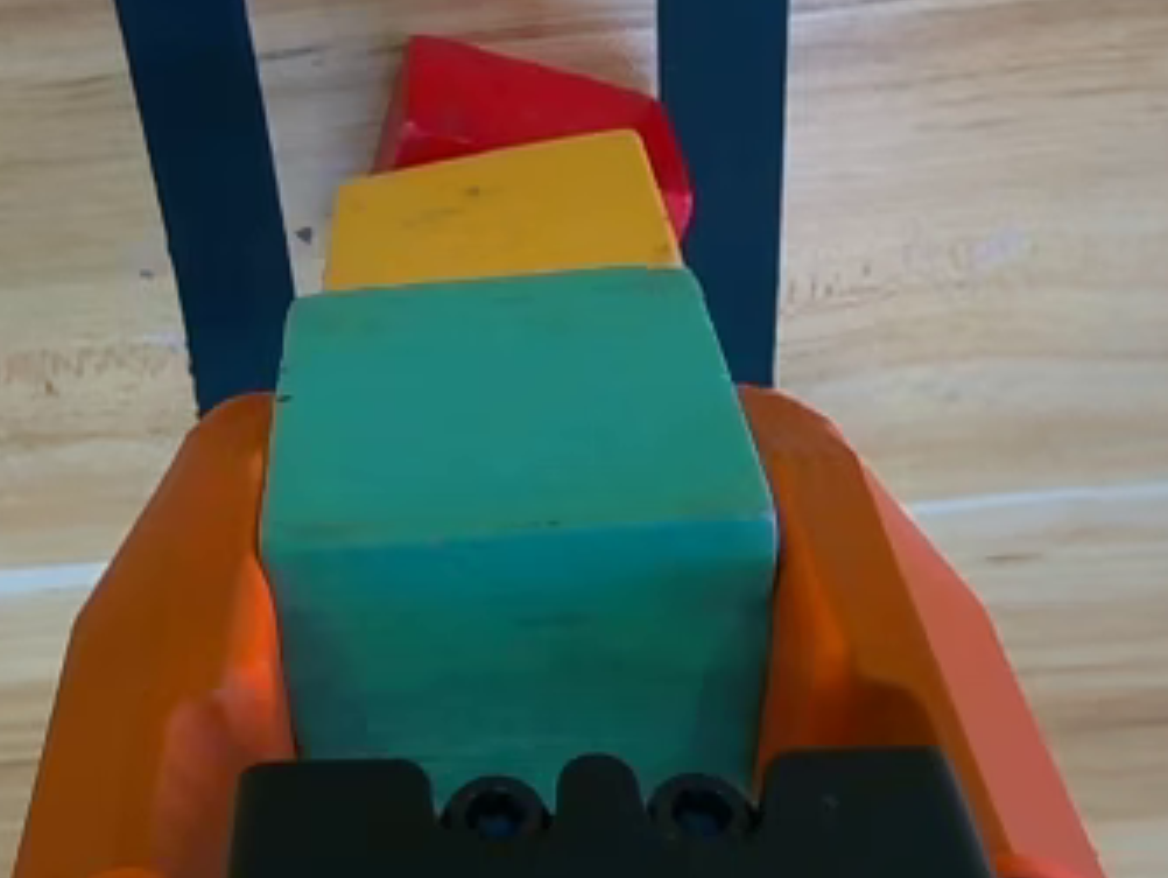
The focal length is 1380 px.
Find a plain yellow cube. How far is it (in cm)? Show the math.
Pixel: (568, 204)
Edge pixels: (332, 222), (660, 196)
Span in the image = sqrt((660 - 332)**2 + (222 - 196)**2) = 329 px
Real span ~ 3.9 cm
Depth = focal length * real span / span in the image = 1380 * 3.9 / 329 = 16.4 cm
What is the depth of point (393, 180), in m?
0.169
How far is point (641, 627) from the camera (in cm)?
11.6
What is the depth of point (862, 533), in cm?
11.1
